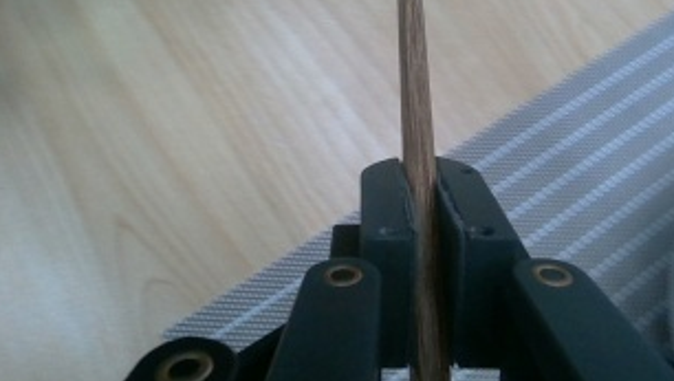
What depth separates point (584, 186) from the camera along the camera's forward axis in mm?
202

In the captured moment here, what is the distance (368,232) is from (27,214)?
0.19 m

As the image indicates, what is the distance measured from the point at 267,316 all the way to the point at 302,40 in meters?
0.13

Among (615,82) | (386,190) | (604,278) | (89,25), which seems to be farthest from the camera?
(89,25)

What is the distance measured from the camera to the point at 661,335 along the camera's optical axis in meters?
0.18

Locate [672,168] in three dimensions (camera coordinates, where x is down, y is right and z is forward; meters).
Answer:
(-0.010, 0.151, 0.202)

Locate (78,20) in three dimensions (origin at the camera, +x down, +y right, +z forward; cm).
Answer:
(-8.3, -12.5, 23.8)

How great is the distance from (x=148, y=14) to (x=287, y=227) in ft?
0.42

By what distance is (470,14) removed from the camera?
230mm

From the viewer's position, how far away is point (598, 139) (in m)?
0.21

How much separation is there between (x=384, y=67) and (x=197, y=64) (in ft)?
0.29

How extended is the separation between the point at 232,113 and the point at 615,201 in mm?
174

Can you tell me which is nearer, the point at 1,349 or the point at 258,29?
the point at 1,349

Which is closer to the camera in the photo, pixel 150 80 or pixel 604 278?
pixel 604 278

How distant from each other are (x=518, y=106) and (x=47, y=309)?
0.706 ft

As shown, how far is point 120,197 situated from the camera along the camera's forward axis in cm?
21.0

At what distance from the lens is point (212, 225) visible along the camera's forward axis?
204 millimetres

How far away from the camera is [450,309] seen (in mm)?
81

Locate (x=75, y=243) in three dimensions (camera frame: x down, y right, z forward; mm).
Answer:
(21, -106, 205)

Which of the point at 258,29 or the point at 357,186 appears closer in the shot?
the point at 357,186

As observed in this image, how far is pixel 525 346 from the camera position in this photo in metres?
0.07

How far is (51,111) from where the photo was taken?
0.22 meters

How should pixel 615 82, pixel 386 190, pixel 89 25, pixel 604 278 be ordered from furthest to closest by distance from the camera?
1. pixel 89 25
2. pixel 615 82
3. pixel 604 278
4. pixel 386 190
